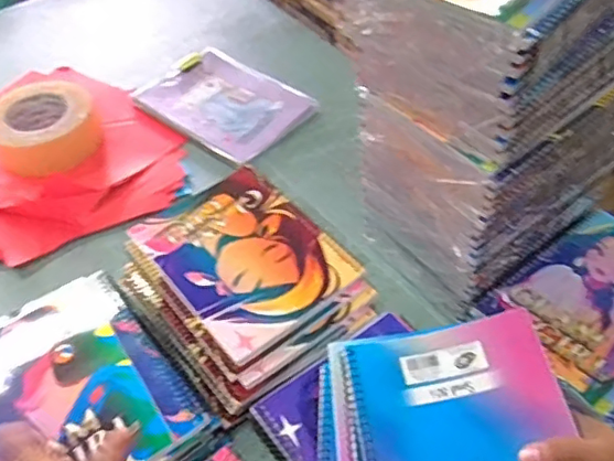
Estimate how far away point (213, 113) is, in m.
0.849
